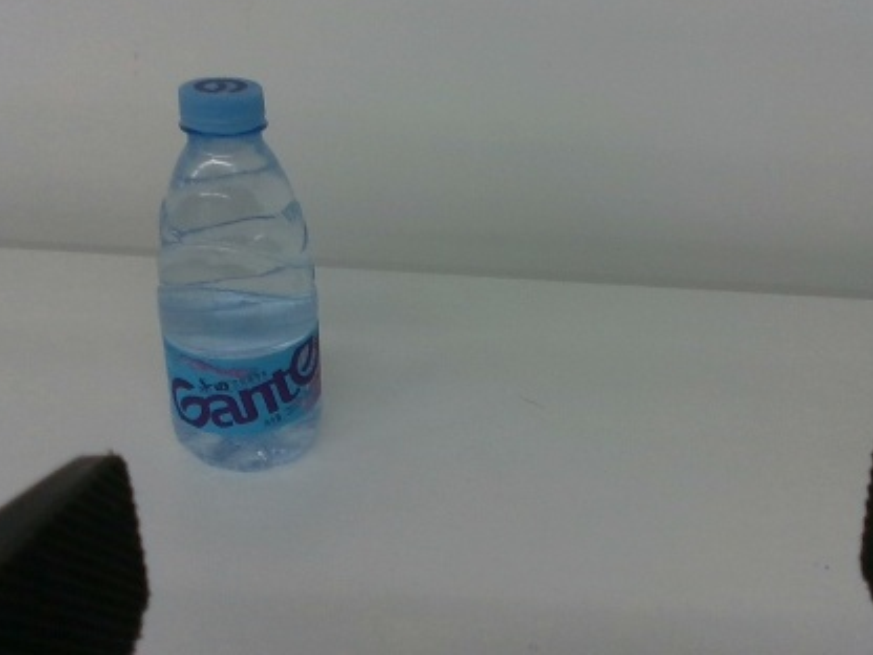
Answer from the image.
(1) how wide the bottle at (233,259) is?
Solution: The physical width of the bottle at (233,259) comes out to 64 mm.
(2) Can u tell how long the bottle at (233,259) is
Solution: Taking its longest dimension, the bottle at (233,259) measures about 170 mm.
